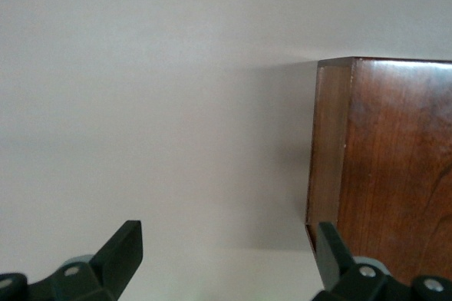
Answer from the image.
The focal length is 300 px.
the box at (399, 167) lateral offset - Right by 0.208 m
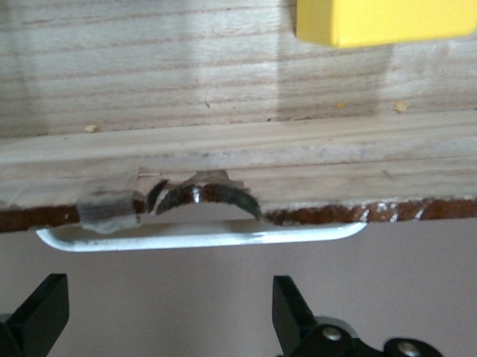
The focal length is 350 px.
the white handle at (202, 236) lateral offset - Right by 0.017 m
